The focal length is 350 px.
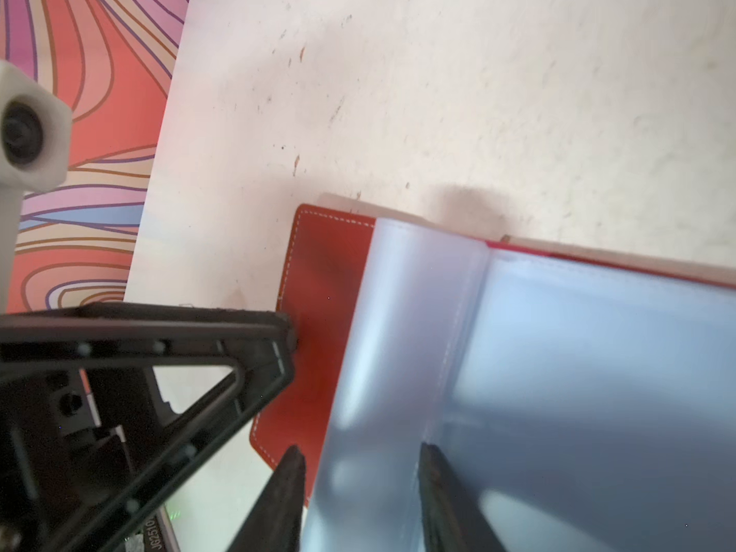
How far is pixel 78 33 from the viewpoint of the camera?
0.38m

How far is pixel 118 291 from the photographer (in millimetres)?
467

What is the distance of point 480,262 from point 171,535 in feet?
0.88

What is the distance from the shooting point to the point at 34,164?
0.11 meters

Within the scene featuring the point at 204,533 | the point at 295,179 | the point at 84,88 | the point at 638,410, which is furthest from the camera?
the point at 84,88

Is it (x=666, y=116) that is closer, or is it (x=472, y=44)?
(x=666, y=116)

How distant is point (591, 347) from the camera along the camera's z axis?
7.8 centimetres

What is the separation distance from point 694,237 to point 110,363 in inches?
5.14

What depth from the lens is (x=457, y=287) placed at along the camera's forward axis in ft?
0.31

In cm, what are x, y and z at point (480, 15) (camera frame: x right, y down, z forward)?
(3.7, -8.0, 11.3)

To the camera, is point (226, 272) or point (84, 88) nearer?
point (226, 272)

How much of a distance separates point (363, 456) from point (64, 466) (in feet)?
0.24

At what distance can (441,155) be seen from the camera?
0.381ft

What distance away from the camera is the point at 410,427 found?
9.5 cm

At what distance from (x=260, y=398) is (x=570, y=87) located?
114 millimetres

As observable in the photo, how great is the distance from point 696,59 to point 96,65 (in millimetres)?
545

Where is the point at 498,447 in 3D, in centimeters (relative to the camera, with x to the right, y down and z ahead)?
(3.2, 4.0, 8.8)

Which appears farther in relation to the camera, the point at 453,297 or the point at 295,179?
the point at 295,179

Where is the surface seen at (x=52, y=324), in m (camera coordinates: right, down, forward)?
(-0.073, 0.010, 0.078)

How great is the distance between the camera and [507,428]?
0.286 feet

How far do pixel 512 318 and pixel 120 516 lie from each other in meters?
0.10

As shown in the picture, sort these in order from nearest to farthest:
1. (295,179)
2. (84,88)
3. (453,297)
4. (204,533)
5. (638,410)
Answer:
(638,410), (453,297), (295,179), (204,533), (84,88)

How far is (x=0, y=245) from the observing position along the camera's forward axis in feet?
0.37
